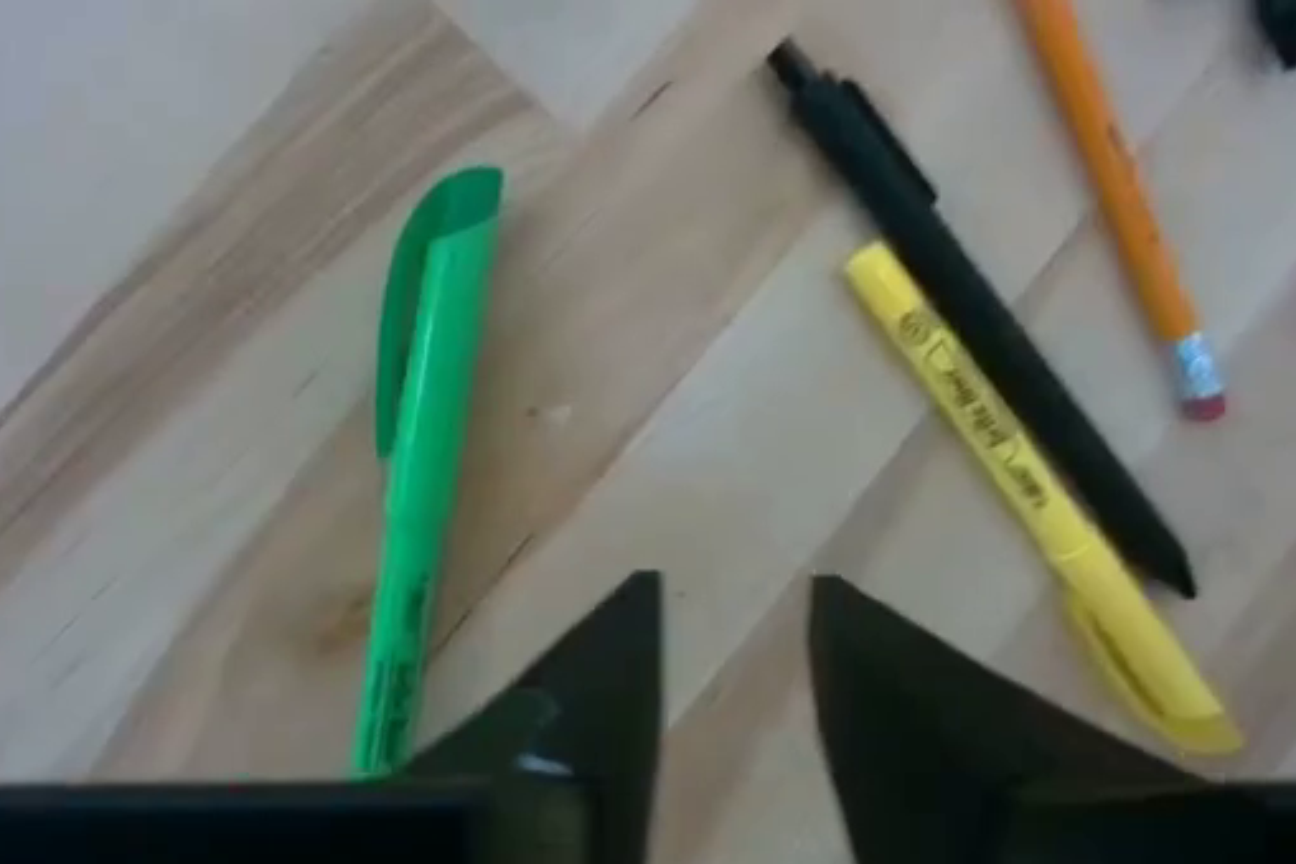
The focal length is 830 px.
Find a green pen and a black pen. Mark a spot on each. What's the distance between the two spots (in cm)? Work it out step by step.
Green pen: at (448, 232), depth: about 14.3 cm
Black pen: at (834, 110), depth: about 15.8 cm
Offset in the image plane: about 7.6 cm
Depth offset = 15.8 - 14.3 = 1.5 cm
Total distance = sqrt(offset in the image plane^2 + depth offset^2) = sqrt(7.6^2 + 1.5^2) = 7.7 cm
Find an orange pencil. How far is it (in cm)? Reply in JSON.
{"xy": [1093, 135], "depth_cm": 17.1}
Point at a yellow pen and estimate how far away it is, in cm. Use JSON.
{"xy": [1132, 646], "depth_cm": 18.0}
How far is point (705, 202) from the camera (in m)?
0.161
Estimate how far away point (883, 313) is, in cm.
16.5
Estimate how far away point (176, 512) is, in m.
0.150
